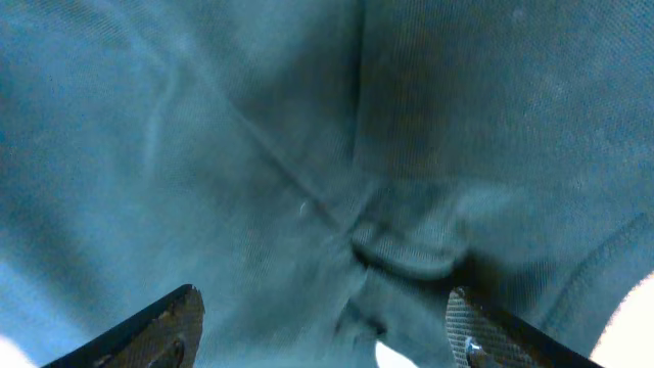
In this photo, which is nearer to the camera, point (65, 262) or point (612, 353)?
point (612, 353)

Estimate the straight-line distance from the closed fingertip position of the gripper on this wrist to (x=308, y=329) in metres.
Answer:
0.071

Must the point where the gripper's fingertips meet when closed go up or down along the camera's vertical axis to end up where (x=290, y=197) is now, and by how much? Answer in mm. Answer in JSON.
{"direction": "up", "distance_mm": 29}

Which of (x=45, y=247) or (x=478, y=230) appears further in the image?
(x=45, y=247)

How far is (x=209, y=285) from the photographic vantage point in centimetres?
15.4

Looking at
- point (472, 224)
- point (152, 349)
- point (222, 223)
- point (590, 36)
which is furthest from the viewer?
point (222, 223)

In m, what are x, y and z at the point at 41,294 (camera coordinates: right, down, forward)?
(-0.141, 0.056, 0.164)

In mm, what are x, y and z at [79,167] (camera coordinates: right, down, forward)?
(-105, -7, 140)

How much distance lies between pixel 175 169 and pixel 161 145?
11mm

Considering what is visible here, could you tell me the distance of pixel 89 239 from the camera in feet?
0.509

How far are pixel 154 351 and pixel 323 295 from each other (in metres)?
0.087

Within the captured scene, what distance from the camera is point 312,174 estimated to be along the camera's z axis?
0.128m

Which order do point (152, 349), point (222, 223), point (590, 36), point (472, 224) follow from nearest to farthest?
point (152, 349), point (590, 36), point (472, 224), point (222, 223)

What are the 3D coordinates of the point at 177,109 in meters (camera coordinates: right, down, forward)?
(-0.055, -0.027, 0.124)

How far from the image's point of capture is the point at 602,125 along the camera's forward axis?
9.9 centimetres

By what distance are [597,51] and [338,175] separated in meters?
0.087

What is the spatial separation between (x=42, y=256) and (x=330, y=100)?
0.156 meters

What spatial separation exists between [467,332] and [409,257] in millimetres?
48

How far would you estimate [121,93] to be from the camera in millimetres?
126

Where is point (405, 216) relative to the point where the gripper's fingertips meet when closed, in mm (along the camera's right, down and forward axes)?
(31, -22, 32)

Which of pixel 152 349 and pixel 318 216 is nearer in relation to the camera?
pixel 152 349

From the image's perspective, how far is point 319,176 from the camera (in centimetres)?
12.9

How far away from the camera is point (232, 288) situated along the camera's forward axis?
0.153 meters

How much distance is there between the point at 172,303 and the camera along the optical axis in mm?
78

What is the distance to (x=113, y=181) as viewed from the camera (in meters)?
0.143

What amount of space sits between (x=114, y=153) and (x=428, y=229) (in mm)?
130

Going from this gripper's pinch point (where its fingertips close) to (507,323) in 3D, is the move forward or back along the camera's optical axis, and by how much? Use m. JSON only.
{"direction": "back", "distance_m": 0.026}
